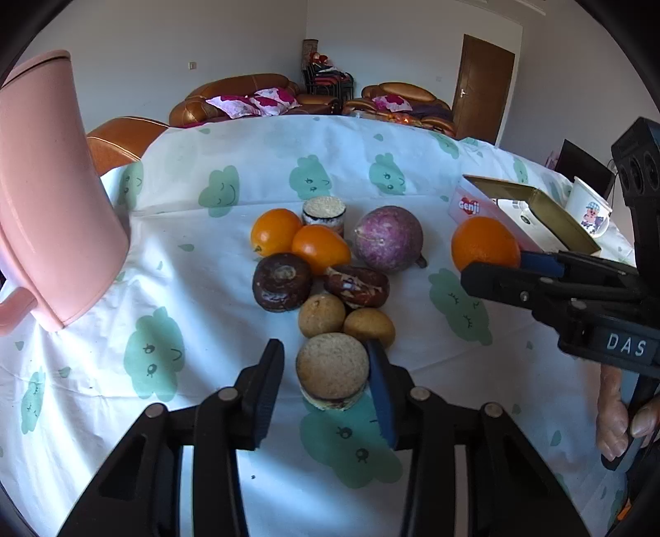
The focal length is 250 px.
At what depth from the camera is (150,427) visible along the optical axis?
54 millimetres

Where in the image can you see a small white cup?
(588,210)

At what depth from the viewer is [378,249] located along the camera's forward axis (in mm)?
159

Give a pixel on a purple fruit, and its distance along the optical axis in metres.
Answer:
[388, 238], 0.155 metres

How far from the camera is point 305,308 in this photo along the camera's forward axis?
137 mm

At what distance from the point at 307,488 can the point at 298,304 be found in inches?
3.94

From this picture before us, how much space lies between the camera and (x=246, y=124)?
9.89 inches

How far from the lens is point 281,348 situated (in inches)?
4.29

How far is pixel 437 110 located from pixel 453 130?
0.436 metres

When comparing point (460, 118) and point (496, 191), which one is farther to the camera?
point (460, 118)

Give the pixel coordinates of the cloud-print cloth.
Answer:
[173,264]

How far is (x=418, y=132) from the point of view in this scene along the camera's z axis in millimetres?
282

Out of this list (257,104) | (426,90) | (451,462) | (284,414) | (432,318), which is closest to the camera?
(451,462)

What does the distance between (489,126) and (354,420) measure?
15.837ft

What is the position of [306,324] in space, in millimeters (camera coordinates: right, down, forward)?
(-9, 22, 133)

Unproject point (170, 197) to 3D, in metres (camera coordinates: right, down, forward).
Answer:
(-0.163, -0.091, 0.224)

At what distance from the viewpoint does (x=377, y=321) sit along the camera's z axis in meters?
0.129

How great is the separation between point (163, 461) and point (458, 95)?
4.731m

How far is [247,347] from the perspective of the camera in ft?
0.437

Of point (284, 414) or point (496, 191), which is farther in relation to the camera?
point (496, 191)
